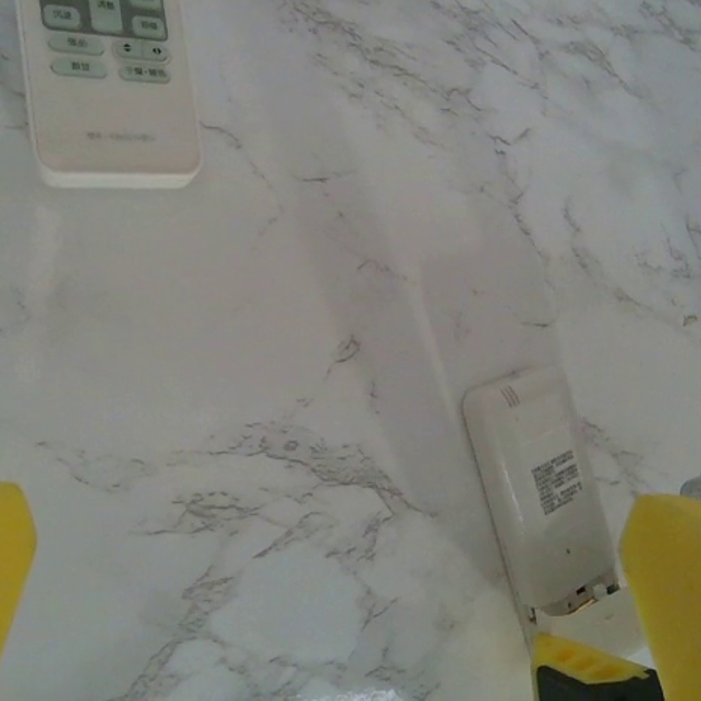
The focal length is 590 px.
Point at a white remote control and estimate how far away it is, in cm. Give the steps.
Location: (104, 52)
Edge pixels: (27, 89), (189, 71)
Apparent span = sqrt((189 - 27)^2 + (89 - 71)^2) = 163 px
Physical span ≈ 5.3 cm
Depth = focal length * physical span / apparent span = 590 * 5.3 / 163 = 19.2 cm
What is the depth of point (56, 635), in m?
0.181
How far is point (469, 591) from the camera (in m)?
0.248
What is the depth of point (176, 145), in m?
0.201
